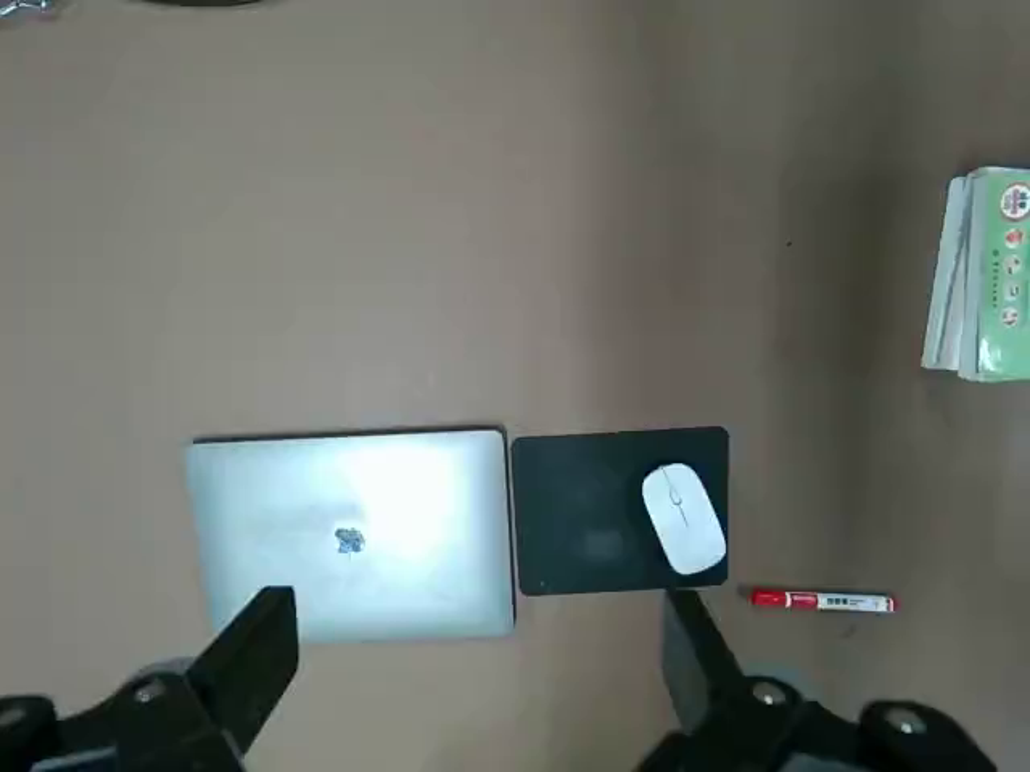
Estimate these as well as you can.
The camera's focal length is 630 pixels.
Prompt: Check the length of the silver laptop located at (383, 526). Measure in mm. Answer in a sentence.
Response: In real life, the silver laptop located at (383, 526) is about 303 millimetres long.

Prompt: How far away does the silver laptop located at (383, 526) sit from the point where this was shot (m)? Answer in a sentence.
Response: In camera coordinates, the silver laptop located at (383, 526) has a depth of 0.603 metres.

